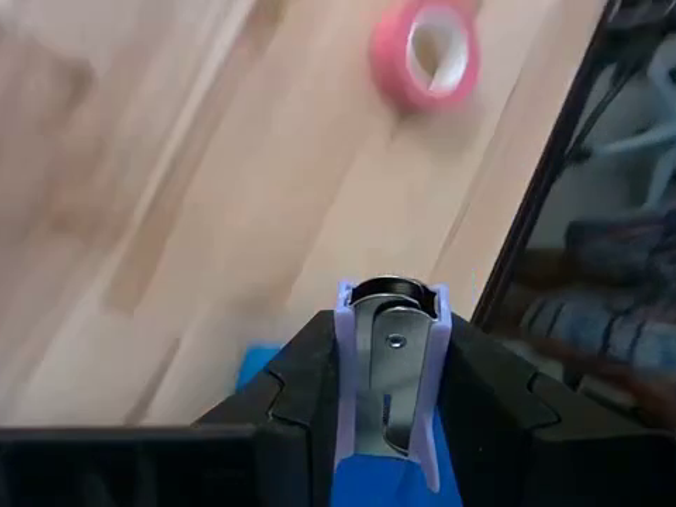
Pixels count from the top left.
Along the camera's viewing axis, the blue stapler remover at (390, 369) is 9.5 centimeters out.
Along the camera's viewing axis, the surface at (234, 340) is 25.6 centimeters out.
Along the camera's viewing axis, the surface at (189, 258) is 23.7 centimeters out.
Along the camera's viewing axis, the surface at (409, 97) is 26.2 centimeters out.
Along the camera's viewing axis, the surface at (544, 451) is 5.3 centimeters out.
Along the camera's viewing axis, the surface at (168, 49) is 21.9 centimeters out.
